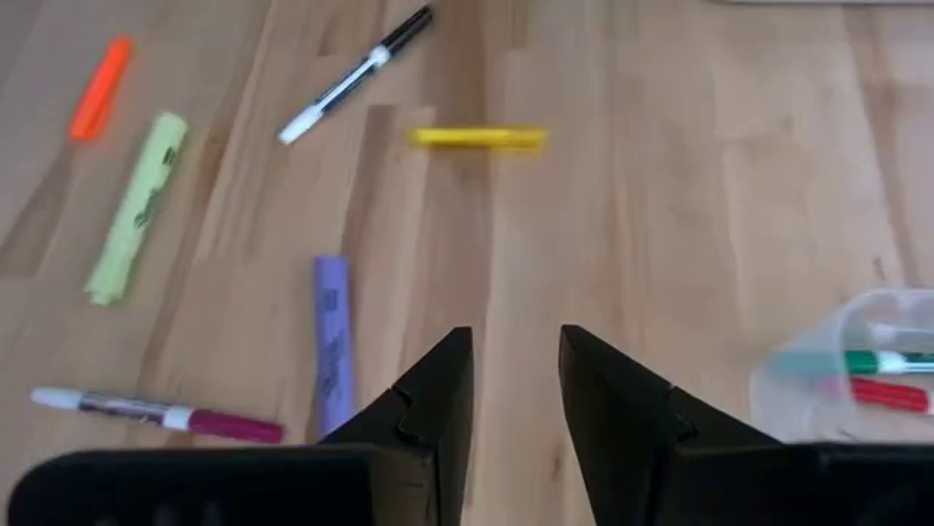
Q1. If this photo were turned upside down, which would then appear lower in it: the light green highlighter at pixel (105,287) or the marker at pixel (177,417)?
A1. The light green highlighter

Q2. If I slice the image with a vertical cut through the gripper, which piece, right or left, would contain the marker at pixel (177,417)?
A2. Left

